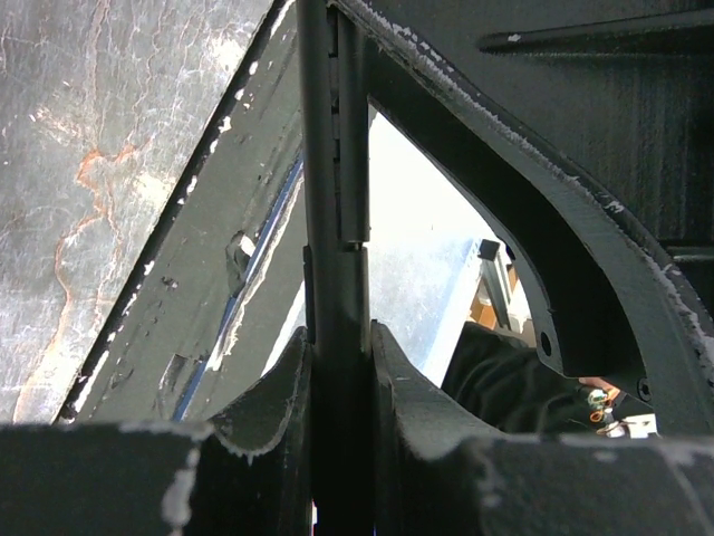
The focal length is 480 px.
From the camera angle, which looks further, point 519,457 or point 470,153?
point 470,153

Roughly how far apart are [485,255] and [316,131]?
2.052 feet

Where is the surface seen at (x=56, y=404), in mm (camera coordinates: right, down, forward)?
(-120, 54, 188)

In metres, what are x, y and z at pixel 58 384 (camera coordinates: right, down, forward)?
(-0.118, 0.046, 0.186)

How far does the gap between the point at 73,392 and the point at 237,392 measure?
102mm

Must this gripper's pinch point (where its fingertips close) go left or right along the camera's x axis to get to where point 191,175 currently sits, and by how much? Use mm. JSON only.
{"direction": "left", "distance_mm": 71}

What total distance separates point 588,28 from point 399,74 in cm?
5.5

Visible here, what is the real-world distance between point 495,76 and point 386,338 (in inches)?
2.68

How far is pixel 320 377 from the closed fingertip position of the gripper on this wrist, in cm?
4.8

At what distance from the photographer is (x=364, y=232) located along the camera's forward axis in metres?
0.101

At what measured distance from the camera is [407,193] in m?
0.425

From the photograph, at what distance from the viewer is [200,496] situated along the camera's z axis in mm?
38

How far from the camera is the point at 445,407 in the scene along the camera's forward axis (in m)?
0.083

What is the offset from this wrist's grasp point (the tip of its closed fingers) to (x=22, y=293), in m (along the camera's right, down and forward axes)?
(-0.113, -0.011, 0.016)

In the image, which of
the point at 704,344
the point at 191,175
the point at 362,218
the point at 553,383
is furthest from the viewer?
the point at 553,383

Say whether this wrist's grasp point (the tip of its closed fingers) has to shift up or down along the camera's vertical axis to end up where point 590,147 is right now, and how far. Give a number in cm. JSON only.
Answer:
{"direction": "up", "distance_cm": 4.2}

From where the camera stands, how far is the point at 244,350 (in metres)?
0.277

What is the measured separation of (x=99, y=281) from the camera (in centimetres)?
19.0

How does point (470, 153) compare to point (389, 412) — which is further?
point (470, 153)

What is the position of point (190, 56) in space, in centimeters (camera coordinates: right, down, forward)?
(-7.0, -8.8, 19.9)

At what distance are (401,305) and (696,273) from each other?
40.0 cm

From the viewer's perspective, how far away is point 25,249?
162 mm

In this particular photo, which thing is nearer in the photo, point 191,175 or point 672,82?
point 672,82

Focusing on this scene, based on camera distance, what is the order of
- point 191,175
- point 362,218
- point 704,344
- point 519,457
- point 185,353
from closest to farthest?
point 519,457, point 704,344, point 362,218, point 191,175, point 185,353

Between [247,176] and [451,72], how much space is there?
0.174 metres

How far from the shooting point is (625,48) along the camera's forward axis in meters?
0.087

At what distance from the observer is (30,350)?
17.3cm
